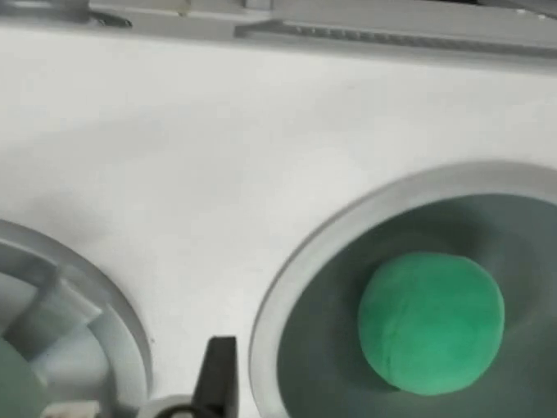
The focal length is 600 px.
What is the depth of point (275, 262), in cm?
21.8
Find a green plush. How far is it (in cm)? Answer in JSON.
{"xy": [432, 300], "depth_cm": 25.6}
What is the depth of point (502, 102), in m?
0.19
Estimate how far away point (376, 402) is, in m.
0.28
